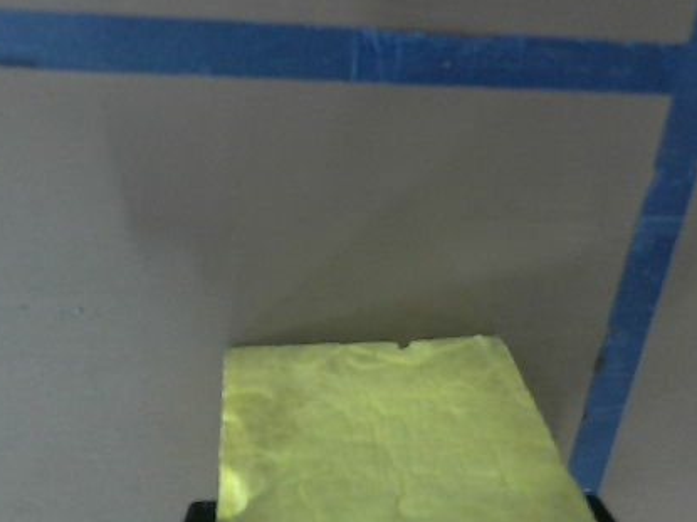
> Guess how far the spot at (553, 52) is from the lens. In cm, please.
That's 14.2 centimeters.
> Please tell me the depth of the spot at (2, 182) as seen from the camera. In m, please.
0.142 meters.
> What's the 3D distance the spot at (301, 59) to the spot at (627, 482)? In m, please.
About 0.136 meters apart.
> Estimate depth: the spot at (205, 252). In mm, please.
Depth: 154 millimeters.
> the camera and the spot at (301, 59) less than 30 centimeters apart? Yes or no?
yes
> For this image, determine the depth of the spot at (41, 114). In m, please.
About 0.137 meters.
